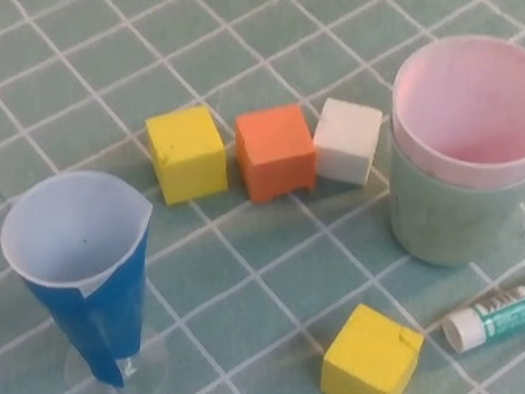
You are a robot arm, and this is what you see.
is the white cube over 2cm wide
Yes
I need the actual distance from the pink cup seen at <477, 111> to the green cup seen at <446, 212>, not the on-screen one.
6.3cm
